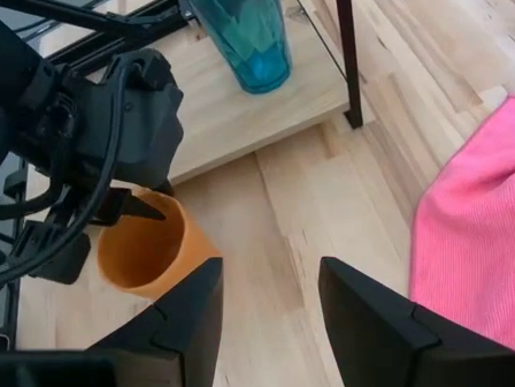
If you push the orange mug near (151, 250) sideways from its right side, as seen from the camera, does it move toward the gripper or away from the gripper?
away from the gripper
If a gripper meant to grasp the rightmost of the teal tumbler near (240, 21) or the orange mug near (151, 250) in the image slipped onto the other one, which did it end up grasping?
the orange mug
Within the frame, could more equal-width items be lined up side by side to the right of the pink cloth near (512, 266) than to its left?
no
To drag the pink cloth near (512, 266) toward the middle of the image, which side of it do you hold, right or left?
left
